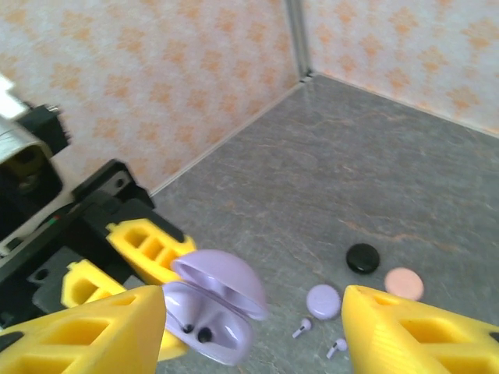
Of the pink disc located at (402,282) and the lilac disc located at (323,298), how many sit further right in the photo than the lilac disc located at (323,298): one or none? one
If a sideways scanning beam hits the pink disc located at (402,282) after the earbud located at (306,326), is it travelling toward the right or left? right
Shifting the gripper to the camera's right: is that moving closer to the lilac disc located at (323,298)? yes
